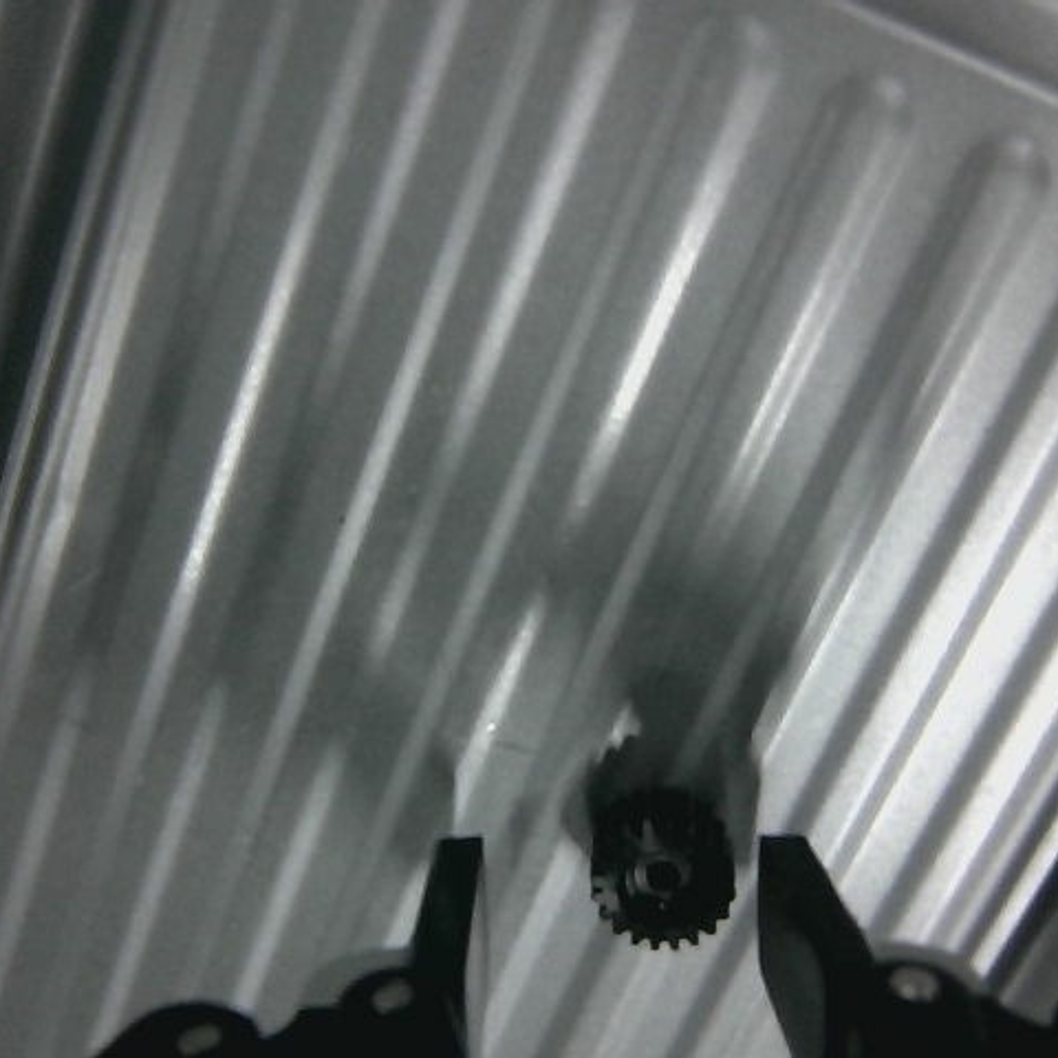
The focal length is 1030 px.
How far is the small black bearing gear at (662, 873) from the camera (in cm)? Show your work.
Real size ≈ 2.2 cm
Edge pixels: (662, 787), (662, 942)
Size in the image = 942 - 787 = 155 px
Depth = focal length * real size / size in the image = 1030 * 2.2 / 155 = 14.6 cm
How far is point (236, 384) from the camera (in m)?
0.146
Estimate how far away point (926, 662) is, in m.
0.154
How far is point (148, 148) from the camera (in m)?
0.138
